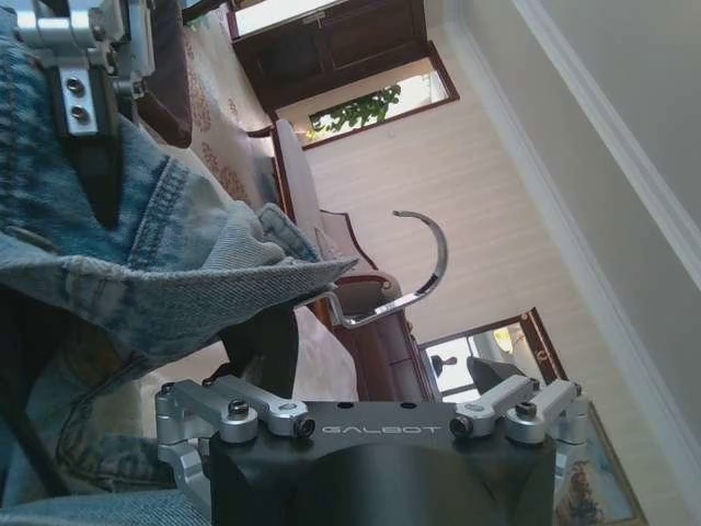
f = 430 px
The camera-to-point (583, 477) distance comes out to 3.0 meters.
